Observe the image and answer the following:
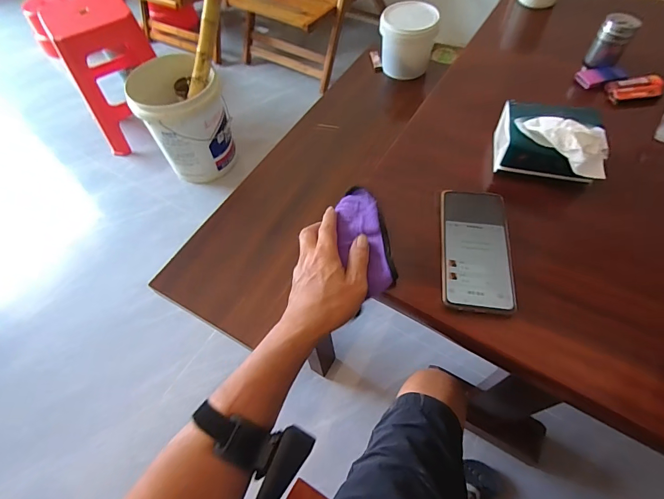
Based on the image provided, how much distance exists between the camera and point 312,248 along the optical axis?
1.421 ft

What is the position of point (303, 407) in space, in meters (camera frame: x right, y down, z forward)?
(-0.081, 0.446, 1.056)

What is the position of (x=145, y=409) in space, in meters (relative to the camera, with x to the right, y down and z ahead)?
(-0.577, 0.493, 1.154)

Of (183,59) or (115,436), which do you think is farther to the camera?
(183,59)

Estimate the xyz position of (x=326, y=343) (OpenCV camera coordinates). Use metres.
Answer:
(-0.016, 0.269, 1.073)

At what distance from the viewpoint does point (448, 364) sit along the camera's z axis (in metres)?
1.045

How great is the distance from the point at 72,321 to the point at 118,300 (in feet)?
0.487

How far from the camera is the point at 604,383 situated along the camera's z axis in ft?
1.195

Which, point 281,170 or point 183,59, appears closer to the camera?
point 281,170

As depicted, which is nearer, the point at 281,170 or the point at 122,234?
the point at 281,170

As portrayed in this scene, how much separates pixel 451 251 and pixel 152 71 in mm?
1308

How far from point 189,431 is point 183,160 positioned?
1.262 m

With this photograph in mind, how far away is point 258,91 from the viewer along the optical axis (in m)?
1.846

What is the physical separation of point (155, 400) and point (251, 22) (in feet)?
5.510

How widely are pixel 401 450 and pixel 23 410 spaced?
1.248 meters

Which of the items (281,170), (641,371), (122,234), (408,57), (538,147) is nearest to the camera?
(641,371)

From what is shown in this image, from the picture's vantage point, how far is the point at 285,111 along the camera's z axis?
70.19 inches

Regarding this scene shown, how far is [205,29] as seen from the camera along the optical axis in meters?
1.207

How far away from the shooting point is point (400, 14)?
1009mm

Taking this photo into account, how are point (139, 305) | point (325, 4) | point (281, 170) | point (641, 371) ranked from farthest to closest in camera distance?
point (325, 4)
point (139, 305)
point (281, 170)
point (641, 371)

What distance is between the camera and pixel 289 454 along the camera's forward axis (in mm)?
355

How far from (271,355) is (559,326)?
0.311 m

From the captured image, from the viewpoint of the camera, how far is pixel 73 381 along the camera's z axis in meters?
1.156
